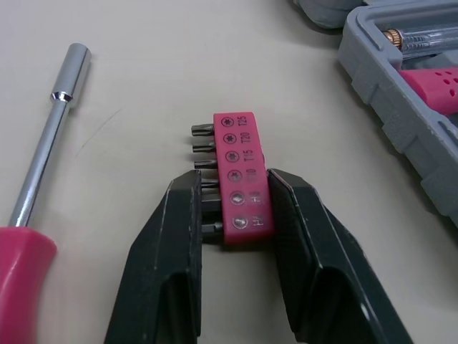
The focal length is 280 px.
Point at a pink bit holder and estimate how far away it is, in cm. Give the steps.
Location: (242, 180)
Opposite edges: (218, 179), (267, 174)
Size in pixels = √((267 - 218)² + (179 - 174)²) = 49 px
True size ≈ 1.6 cm
Distance = focal length × true size / size in pixels = 280 × 1.6 / 49 = 9.1 cm
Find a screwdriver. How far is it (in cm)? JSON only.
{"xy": [45, 140], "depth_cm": 9.6}
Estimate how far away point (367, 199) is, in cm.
10.2
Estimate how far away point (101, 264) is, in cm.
8.6
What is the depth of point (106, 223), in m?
0.092
